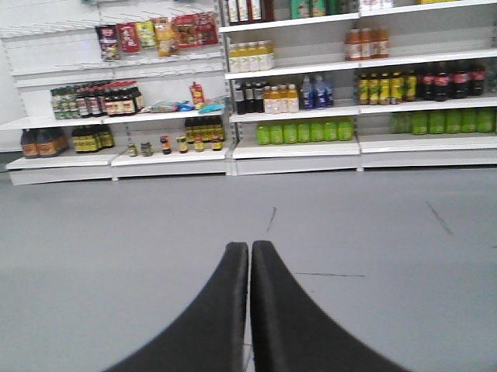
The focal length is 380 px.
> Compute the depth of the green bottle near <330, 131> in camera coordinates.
Relative to the camera, the green bottle near <330, 131> sits at a depth of 271.7 centimetres.
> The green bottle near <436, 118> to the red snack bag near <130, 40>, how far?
The real-world distance between the green bottle near <436, 118> and the red snack bag near <130, 40> is approximately 215.4 centimetres.
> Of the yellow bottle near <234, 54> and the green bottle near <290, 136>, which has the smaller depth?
Between the yellow bottle near <234, 54> and the green bottle near <290, 136>, the lens is nearest to the yellow bottle.
